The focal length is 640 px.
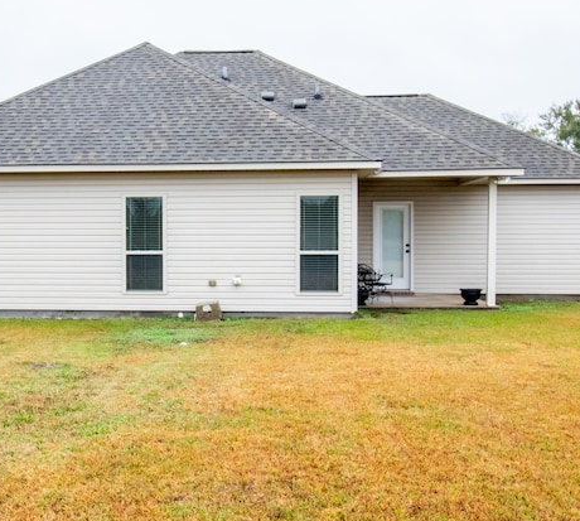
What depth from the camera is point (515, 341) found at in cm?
883

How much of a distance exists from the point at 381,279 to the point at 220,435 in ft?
33.5

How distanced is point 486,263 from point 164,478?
39.4 ft

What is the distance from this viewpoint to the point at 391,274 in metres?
14.5

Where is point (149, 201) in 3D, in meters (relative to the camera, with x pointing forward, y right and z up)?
(11.22, -2.49, 1.05)

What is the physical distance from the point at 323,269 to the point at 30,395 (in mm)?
6451

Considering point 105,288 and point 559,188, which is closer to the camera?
point 105,288

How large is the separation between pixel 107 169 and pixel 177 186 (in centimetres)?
122

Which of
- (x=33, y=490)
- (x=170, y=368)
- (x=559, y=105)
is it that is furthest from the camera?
(x=559, y=105)

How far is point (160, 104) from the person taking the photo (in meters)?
12.6

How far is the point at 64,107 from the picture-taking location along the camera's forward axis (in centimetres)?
1244

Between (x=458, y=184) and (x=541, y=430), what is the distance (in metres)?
10.2

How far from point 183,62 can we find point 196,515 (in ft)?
40.3

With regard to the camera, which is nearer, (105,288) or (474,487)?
(474,487)

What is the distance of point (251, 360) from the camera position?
288 inches

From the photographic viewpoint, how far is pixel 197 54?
1667 centimetres

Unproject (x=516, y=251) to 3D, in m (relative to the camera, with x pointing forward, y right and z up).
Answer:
(14.71, 5.04, 0.20)

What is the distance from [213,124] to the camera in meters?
11.9

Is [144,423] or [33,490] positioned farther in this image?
[144,423]

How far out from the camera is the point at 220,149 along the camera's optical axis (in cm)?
1119

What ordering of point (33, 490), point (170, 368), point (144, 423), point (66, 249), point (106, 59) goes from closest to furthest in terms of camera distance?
point (33, 490) → point (144, 423) → point (170, 368) → point (66, 249) → point (106, 59)

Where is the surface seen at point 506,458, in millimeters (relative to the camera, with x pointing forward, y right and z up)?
(4128, 1358, -1247)

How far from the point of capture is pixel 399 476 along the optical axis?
3780 mm
